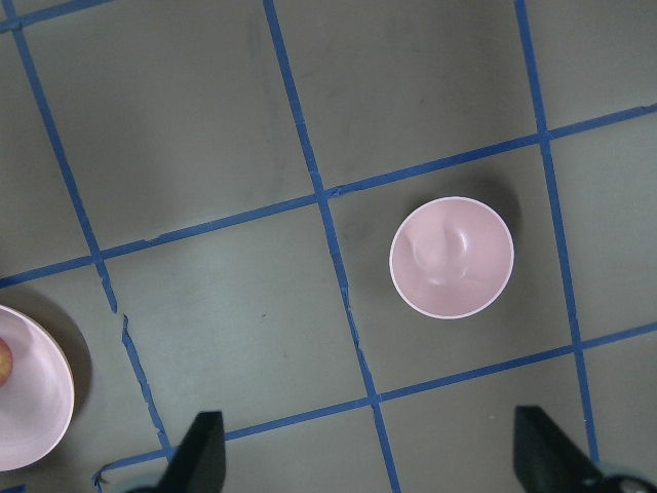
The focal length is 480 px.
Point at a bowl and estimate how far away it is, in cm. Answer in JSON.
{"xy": [453, 247], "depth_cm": 50.7}
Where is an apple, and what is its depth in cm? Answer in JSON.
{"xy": [5, 353], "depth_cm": 50.0}
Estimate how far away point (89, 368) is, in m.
0.53
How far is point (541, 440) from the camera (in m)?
0.13
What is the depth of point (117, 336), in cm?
52.1
